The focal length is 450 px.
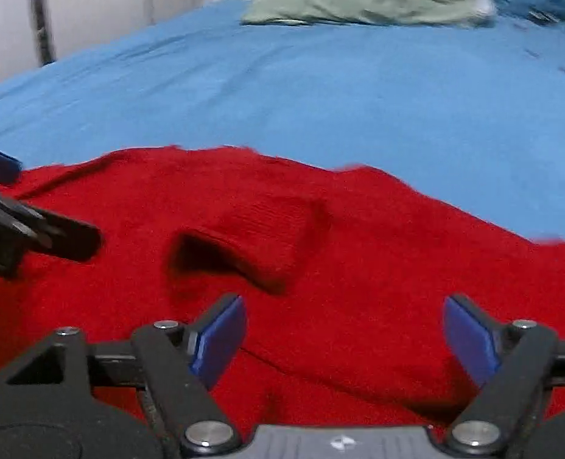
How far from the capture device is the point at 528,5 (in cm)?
96.6

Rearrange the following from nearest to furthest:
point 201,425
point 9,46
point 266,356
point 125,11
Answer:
point 201,425 → point 266,356 → point 9,46 → point 125,11

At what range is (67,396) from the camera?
6.7 centimetres

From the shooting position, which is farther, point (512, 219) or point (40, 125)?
point (40, 125)

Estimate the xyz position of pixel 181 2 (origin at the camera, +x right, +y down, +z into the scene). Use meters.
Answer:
(-0.416, -0.864, 1.567)

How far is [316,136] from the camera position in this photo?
0.370 metres

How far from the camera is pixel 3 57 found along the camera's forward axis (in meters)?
0.905

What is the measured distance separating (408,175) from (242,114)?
209mm

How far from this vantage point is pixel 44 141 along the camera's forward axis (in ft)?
1.396

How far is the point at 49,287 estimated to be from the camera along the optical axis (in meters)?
0.202

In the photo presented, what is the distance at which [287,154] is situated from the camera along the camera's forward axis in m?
0.342

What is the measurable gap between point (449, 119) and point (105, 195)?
0.306 meters

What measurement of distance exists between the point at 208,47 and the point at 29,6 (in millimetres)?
576

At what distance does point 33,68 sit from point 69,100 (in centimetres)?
62.3

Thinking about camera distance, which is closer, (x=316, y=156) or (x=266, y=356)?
(x=266, y=356)

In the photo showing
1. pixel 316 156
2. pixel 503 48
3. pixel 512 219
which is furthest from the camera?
pixel 503 48

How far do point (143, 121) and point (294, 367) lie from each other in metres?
0.374

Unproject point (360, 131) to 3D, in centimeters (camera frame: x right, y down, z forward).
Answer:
(6.6, -8.4, 37.7)

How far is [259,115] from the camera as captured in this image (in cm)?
43.3

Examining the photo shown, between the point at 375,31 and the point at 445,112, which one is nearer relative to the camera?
the point at 445,112

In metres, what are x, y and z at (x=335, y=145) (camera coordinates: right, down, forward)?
(0.041, -0.066, 0.349)

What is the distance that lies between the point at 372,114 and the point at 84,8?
1134 millimetres

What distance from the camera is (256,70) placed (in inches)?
24.40
